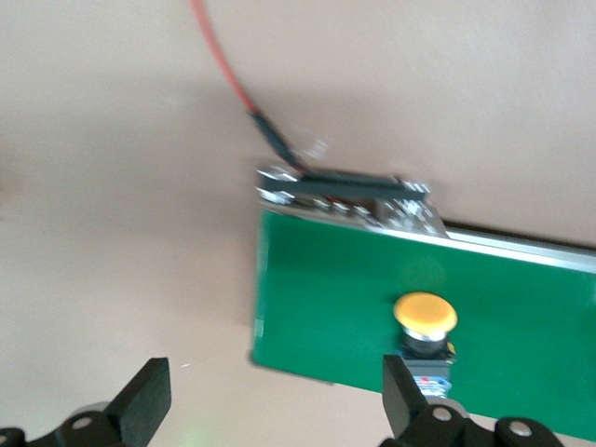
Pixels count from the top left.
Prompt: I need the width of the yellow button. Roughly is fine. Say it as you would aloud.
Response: twenty-nine millimetres

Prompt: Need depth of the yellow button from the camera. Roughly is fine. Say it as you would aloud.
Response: two hundred fifty-seven millimetres

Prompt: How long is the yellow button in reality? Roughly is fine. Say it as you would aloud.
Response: forty-three millimetres

